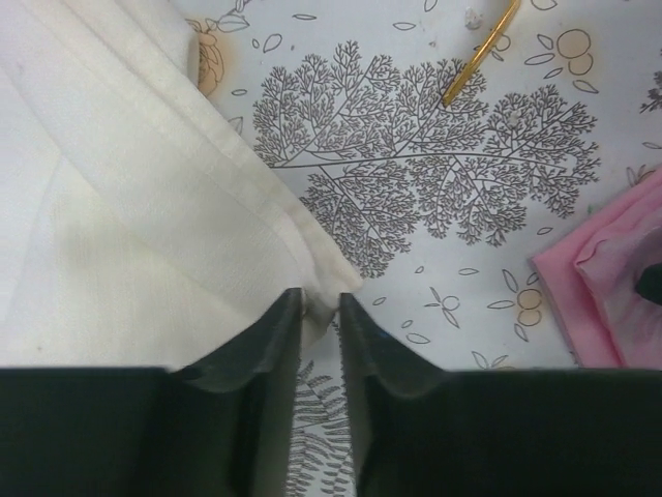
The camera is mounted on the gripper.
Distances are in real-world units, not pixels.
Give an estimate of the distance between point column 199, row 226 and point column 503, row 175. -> About 11.6 centimetres
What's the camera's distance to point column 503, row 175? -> About 15.5 centimetres
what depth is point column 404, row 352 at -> About 9.0 centimetres
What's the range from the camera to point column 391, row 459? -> About 5.1 centimetres
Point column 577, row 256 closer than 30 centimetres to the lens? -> Yes
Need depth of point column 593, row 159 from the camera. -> About 15.1 centimetres
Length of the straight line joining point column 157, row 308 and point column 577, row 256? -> About 15.2 centimetres
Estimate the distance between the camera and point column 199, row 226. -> About 14.7 centimetres
